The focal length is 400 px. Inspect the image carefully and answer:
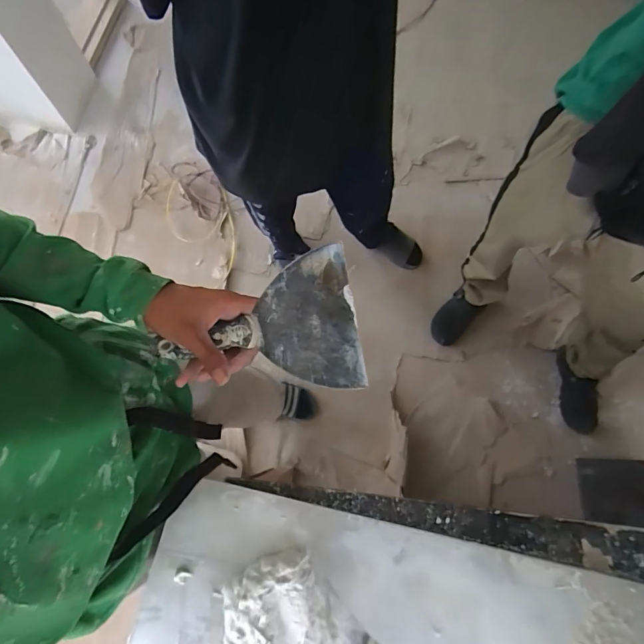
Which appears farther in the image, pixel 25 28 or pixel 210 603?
pixel 25 28

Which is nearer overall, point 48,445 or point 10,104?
point 48,445

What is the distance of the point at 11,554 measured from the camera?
251mm

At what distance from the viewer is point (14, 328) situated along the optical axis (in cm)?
32.0

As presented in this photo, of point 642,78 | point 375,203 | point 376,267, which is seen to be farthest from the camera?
point 376,267

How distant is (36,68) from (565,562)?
1899 millimetres

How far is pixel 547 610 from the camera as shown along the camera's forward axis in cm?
47.8

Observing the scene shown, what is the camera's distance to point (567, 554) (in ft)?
1.665

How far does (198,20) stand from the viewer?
21.00 inches

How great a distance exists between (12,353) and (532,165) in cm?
80.8

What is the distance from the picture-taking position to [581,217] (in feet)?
2.395

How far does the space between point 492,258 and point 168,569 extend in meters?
0.924

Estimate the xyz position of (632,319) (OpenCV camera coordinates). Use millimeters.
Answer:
(667, -6, 870)

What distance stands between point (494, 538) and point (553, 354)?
1.044 m

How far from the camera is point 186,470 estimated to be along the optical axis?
51.5 centimetres

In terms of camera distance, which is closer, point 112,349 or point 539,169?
point 112,349

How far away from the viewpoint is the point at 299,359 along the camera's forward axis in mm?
402

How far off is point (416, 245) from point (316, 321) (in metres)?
1.157

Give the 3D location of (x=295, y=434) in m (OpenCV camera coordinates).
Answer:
(-0.084, 0.362, 1.298)

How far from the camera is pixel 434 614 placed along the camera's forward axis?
1.565 ft

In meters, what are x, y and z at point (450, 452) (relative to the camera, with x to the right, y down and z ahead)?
(0.408, 0.417, 1.291)

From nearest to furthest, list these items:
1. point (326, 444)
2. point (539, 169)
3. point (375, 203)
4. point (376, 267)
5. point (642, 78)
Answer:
point (642, 78) < point (539, 169) < point (375, 203) < point (326, 444) < point (376, 267)

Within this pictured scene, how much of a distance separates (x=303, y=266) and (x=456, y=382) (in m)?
1.097
